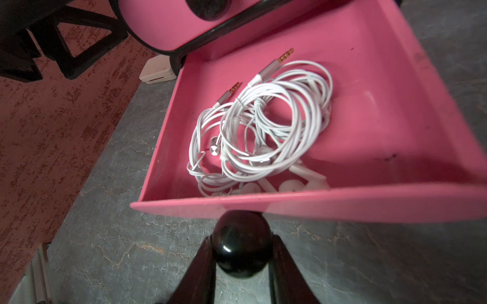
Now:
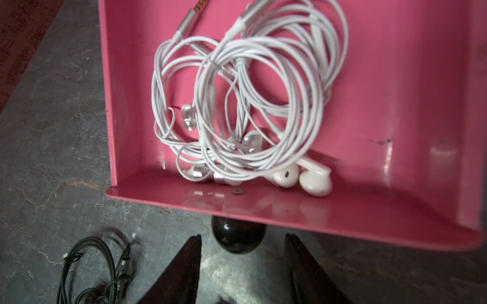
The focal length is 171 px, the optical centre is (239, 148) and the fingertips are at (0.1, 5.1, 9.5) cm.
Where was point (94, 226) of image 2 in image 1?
[160, 290]
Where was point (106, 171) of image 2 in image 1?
[169, 238]
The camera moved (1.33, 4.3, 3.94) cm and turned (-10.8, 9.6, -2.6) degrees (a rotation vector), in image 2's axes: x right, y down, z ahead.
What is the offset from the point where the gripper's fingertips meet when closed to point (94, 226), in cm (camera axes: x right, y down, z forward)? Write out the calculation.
Same point in image 1: (160, 290)
Lens distortion: small
Without the rotation = (160, 290) rotated by (10.8, -9.6, 2.6) degrees = (130, 248)
Parallax in x = 130 - 94 = 36 px
Pixels from centre = 130 - 239 = -109 px
Depth = (focal length · move right - pixels from centre · move ahead) / parallax = (171 · 1.33 - (-109) · 3.94) / 36 = (227.43 - (-429.46)) / 36 = 656.89 / 36 = 18.2 cm
Right of the camera ≈ -15.5 cm
Down from the camera ≈ 7.7 cm
From the fingertips = (right, down, depth) - fingertips = (-15.5, 7.7, 18.2) - (0.1, 5.1, 9.5) = (-15.6, 2.6, 8.7) cm
Between the fingers? no
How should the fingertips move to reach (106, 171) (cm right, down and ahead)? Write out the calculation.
Same point in image 1: (169, 238)
Lens distortion: small, but non-square pixels can throw off triangulation
Depth ≈ 20.2 cm
Right of the camera ≈ -15.8 cm
Down from the camera ≈ 2.5 cm
From the fingertips = (right, down, depth) - fingertips = (-15.8, 2.5, 20.2) - (0.1, 5.1, 9.5) = (-15.9, -2.6, 10.7) cm
Between the fingers? no
